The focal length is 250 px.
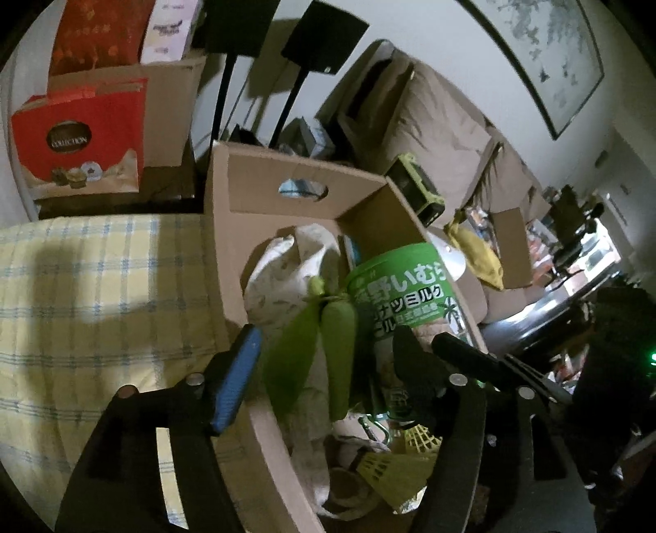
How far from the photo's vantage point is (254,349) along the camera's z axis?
0.332ft

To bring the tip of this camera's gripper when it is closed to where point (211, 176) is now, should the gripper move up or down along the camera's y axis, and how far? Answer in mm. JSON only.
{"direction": "up", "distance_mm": 109}

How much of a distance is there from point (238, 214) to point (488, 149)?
3.894ft

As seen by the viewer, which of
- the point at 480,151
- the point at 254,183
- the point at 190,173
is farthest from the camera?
the point at 480,151

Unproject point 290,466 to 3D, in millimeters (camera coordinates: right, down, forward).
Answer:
(-18, 99, 95)

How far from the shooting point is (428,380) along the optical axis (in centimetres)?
7.5

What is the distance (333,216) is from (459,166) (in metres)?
0.76

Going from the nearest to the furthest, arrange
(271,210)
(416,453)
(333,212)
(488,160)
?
(416,453)
(271,210)
(333,212)
(488,160)

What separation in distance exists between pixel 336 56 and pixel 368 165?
1.201ft

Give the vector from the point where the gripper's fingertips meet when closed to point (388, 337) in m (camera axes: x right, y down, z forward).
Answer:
(0.051, 0.024, 0.065)

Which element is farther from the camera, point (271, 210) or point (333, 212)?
point (333, 212)

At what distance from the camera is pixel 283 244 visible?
266 millimetres

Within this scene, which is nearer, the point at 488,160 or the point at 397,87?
the point at 397,87

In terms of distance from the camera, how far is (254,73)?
2.177 ft

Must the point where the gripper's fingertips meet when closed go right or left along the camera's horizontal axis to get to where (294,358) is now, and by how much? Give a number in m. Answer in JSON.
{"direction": "left", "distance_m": 0.023}

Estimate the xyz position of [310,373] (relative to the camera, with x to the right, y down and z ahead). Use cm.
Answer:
(-1.2, 8.2, 17.9)

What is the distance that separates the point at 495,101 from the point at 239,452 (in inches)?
62.17

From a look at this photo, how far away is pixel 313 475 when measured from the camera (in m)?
0.12

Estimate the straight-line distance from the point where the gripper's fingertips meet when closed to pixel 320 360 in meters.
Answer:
0.07

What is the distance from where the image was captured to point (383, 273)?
0.679 ft

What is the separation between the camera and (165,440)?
13.0cm

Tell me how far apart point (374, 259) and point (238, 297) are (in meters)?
0.12

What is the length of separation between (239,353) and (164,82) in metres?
0.53

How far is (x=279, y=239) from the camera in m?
0.27

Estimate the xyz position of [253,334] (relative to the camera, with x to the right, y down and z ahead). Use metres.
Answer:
(-0.032, 0.031, 0.106)

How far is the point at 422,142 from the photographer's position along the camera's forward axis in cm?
69.7

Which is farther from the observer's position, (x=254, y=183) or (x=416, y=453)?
(x=254, y=183)
